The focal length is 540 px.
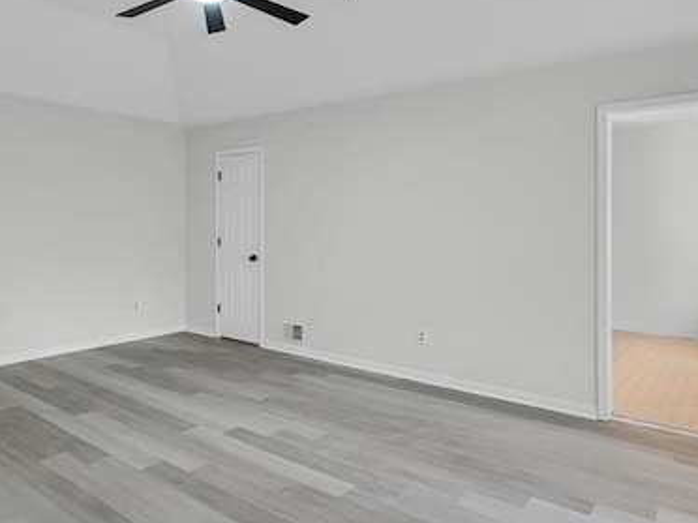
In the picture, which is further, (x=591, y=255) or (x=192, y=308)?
(x=192, y=308)

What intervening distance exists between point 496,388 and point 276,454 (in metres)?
2.04

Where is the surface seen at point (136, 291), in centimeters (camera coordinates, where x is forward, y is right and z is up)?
(632, -258, -35)

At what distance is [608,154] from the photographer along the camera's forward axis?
407 cm

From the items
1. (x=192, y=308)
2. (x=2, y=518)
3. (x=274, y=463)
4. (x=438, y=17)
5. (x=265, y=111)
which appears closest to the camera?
(x=2, y=518)

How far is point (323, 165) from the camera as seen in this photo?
5528 mm

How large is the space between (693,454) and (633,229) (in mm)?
4630

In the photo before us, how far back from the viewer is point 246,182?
6.19 m

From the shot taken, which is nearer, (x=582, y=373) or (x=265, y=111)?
(x=582, y=373)

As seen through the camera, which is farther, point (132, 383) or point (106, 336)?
point (106, 336)

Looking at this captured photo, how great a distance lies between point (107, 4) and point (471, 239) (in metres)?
3.70

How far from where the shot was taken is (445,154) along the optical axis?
474 cm

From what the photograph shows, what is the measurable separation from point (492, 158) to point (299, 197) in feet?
6.96

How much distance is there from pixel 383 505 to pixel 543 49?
10.8ft

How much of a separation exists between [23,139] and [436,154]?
13.4ft

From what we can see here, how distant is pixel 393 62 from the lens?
453 centimetres

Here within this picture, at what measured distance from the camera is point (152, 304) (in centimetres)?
654

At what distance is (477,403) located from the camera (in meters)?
4.42

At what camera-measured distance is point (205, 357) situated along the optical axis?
5.65 metres

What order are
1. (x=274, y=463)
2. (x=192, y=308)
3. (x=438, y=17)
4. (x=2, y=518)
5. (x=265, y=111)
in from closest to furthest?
(x=2, y=518) → (x=274, y=463) → (x=438, y=17) → (x=265, y=111) → (x=192, y=308)

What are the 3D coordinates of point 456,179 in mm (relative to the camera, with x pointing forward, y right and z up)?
(4690, 906, 722)

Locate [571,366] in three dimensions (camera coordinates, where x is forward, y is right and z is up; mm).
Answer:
(4254, 1627, -763)

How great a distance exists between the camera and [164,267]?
6636 mm
